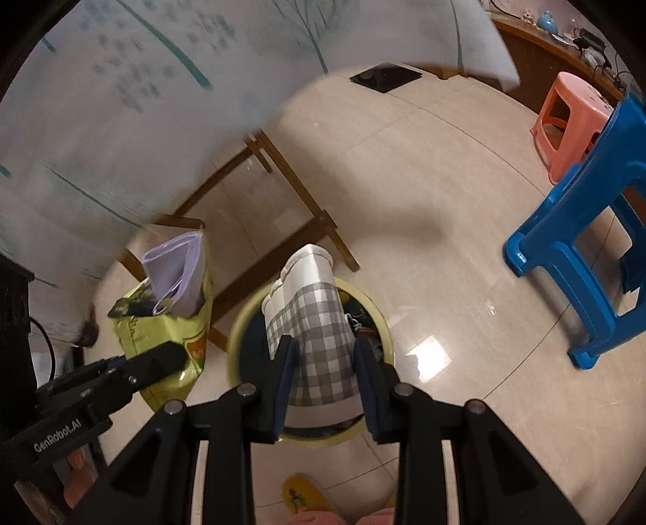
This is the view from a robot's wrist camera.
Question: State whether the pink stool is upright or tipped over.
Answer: Standing upright

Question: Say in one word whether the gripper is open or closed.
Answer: Open

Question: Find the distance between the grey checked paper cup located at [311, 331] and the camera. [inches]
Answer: 4.3

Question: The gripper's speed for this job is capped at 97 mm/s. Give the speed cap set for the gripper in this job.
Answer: The gripper's speed is capped at 97 mm/s.

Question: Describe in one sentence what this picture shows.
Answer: A black gripper reaches toward a grey and white checked object above a round bin on a tiled floor, with plastic stools, a wooden frame and a yellow-green bag nearby.

